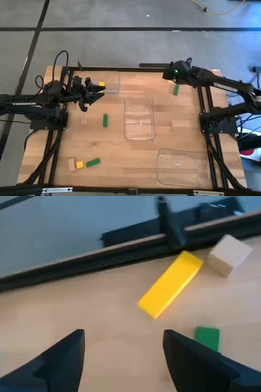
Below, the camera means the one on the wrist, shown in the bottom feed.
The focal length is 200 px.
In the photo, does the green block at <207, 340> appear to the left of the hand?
No
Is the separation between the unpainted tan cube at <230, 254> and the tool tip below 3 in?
No
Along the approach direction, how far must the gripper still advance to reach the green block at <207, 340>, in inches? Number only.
3.3
